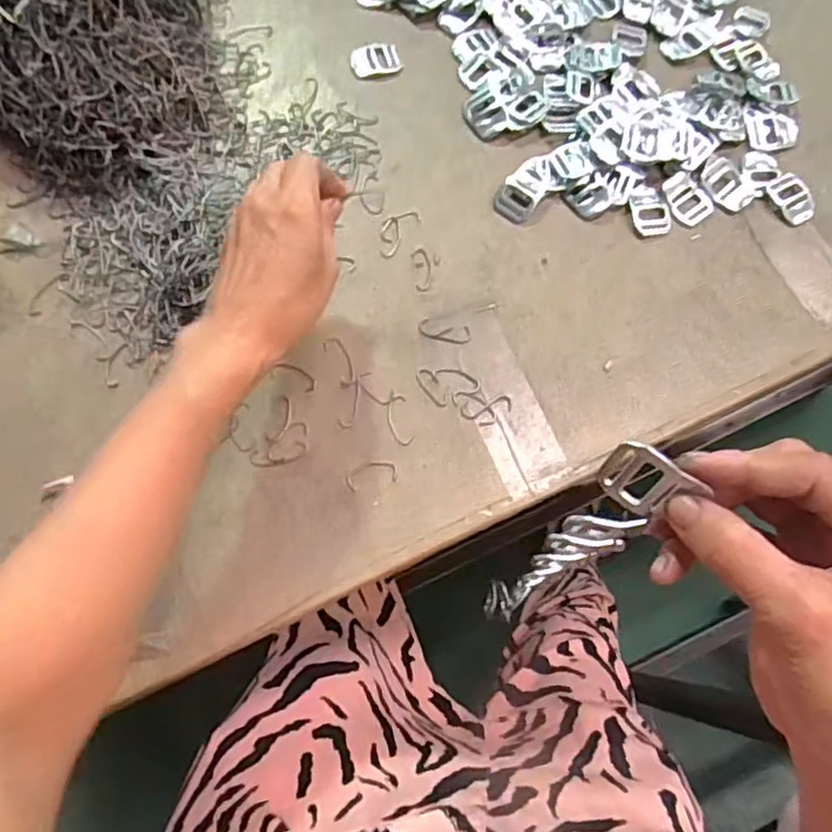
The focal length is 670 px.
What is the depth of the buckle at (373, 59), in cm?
53.0
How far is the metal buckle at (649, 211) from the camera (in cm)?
48.9
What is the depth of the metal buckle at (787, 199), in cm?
49.6
